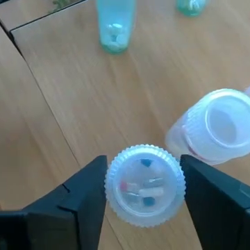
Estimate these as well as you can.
What's the camera's distance to the white ribbed cap located at 144,185? Report lengths in m. About 0.088 m.
